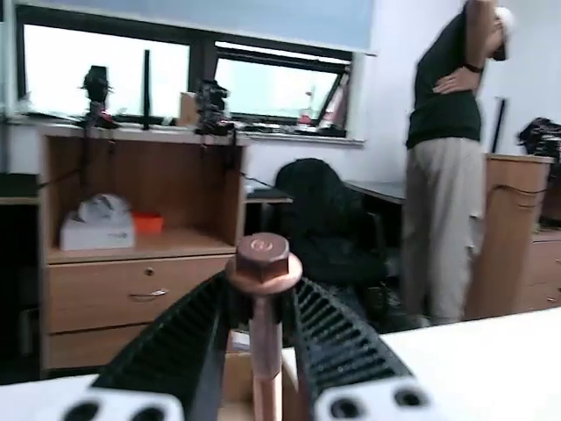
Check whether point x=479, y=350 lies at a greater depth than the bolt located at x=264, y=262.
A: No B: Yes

B

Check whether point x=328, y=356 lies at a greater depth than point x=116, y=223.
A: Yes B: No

B

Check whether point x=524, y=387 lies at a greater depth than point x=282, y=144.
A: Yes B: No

B

